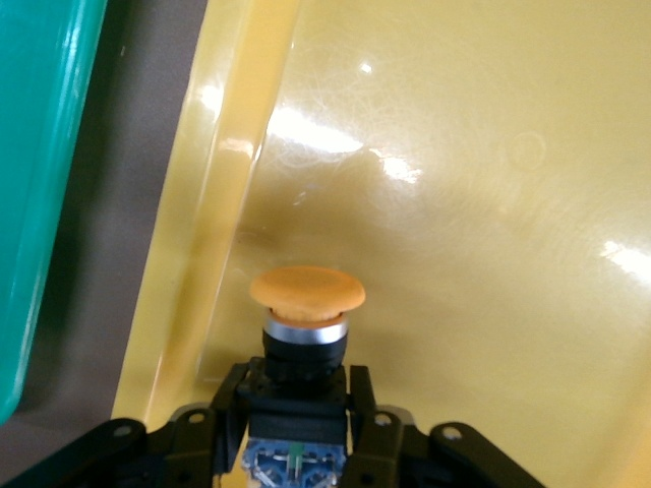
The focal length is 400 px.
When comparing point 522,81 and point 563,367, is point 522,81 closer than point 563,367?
Yes

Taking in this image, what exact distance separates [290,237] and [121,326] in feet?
0.289

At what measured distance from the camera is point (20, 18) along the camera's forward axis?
0.152 meters

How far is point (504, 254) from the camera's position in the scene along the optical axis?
6.84 inches

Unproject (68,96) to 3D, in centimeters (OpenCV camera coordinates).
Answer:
(-9.0, -5.2, 13.5)

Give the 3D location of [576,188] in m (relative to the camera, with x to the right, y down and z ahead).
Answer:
(0.107, -0.025, 0.169)

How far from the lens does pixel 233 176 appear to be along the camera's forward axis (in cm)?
15.4

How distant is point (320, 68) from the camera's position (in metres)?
0.157

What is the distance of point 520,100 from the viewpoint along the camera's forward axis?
161 millimetres

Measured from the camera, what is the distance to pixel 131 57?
155 mm

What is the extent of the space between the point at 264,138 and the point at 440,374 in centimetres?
13.3

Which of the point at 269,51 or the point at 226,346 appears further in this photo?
the point at 226,346

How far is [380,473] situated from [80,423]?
0.549 feet

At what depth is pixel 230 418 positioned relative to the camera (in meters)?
0.126

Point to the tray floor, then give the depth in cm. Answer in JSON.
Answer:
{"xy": [488, 203], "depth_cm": 16.9}

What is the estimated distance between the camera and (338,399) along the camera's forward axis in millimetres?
129

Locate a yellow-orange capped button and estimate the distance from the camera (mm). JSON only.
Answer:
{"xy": [306, 290], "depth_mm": 138}

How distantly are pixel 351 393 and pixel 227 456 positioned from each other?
1.75 inches
